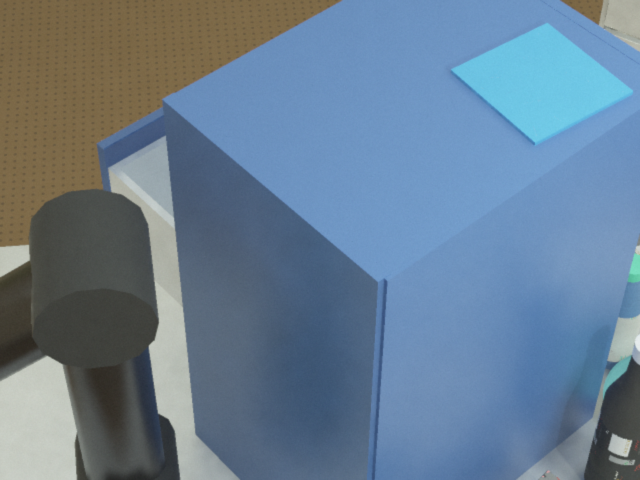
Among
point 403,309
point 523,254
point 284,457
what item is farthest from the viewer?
point 284,457

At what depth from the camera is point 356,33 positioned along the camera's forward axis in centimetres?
126.0

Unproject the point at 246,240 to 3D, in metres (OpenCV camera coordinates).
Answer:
(-0.062, 0.000, 1.211)

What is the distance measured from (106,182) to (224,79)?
275mm

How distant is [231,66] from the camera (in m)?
1.230

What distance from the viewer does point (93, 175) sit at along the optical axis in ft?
9.992

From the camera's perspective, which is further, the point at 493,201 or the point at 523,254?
the point at 523,254

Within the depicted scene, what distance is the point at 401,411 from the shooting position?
1224 millimetres

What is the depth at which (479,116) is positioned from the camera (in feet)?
3.905

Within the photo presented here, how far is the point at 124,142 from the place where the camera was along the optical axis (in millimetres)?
1423

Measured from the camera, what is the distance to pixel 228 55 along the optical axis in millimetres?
3307

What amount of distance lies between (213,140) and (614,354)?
636 millimetres

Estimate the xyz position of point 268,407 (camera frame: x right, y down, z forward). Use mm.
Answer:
(-49, 158, 1360)

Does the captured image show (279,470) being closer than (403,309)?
No

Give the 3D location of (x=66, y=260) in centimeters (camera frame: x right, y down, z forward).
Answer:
(-19.5, 1.6, 111.2)

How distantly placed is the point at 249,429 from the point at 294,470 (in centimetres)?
6.9

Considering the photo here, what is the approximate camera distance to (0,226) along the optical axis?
2946 mm

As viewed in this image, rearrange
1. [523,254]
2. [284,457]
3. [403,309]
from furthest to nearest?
[284,457] > [523,254] > [403,309]

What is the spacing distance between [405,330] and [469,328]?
0.330ft

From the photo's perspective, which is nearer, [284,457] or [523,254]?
[523,254]

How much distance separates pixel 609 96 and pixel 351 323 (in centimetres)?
29.2

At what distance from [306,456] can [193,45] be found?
82.87 inches

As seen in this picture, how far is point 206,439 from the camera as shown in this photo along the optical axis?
1543mm
